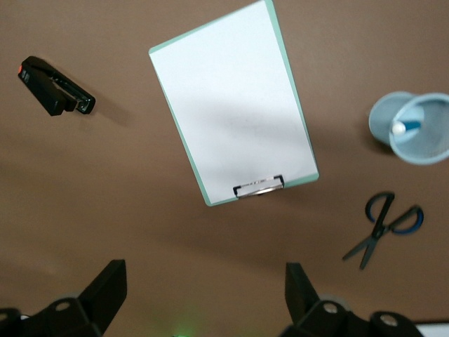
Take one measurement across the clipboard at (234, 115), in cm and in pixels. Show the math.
True size ≈ 30.7 cm
Opposite edges: (209, 22), (255, 194)
Size in pixels = √((255 − 209)² + (194 − 22)²) = 178 px
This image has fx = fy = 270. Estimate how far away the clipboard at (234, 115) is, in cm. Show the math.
Depth = focal length × true size ÷ size in pixels = 270 × 30.7 ÷ 178 = 46.6 cm
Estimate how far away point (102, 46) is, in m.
0.487
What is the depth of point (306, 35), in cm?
42.5
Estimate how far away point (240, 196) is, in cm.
51.9
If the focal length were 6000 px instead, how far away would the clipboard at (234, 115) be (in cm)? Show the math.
Depth = focal length × true size ÷ size in pixels = 6000 × 30.7 ÷ 178 = 1034.8 cm
